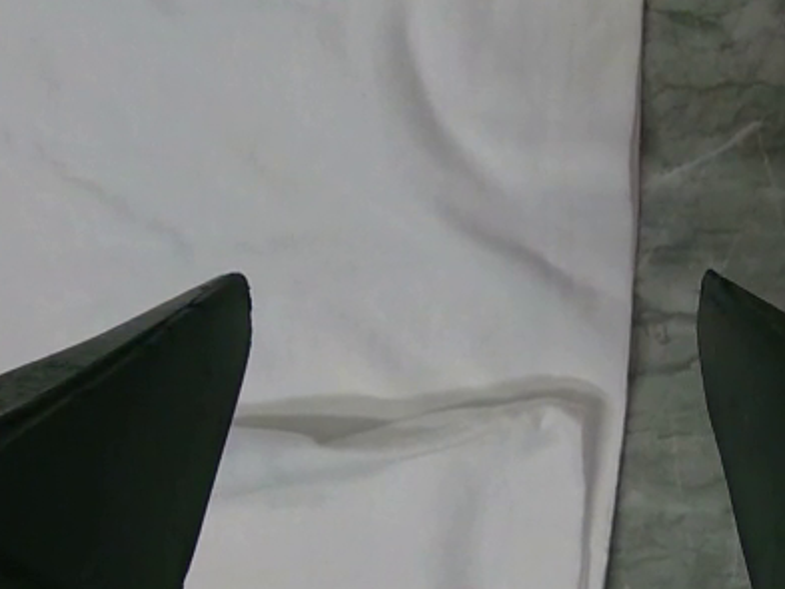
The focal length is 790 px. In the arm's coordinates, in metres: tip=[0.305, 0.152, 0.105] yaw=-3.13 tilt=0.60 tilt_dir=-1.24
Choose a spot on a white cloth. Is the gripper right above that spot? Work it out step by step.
White cloth: at (288, 20)
Spot straight below the gripper: (547, 165)
Error right in the picture ≈ -0.080 m
Error up in the picture ≈ 0.042 m
Picture right, in the arm's axes = (cos(yaw), sin(yaw)) = (cos(-3.13), sin(-3.13)) = (-1.000, -0.012)
Picture up, in the arm's axes = (-sin(yaw), cos(yaw)) = (0.012, -1.000)
Move = error right * picture right + error up * picture up = -0.080 * (-1.000, -0.012) + 0.042 * (0.012, -1.000) = (0.081, -0.041) m
Goal = tip + move = (0.305, 0.152) + (0.081, -0.041) = (0.386, 0.111) m
Distance to move = sqrt(0.081^2 + (-0.041)^2) = 0.091 m
Lined up (within 0.02 m)? 0.091 >= 0.02, so no
